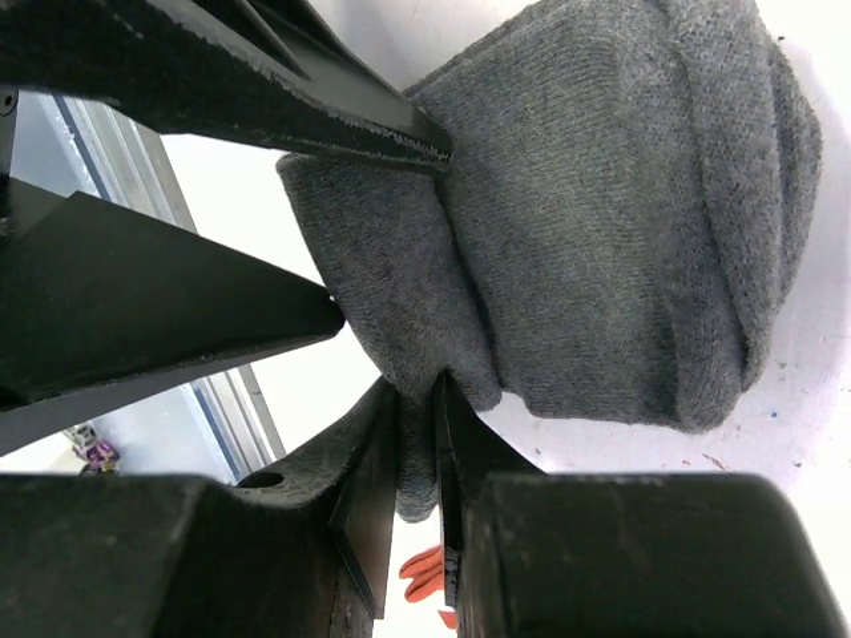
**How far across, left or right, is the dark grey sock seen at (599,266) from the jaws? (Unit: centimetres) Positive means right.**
+4.1

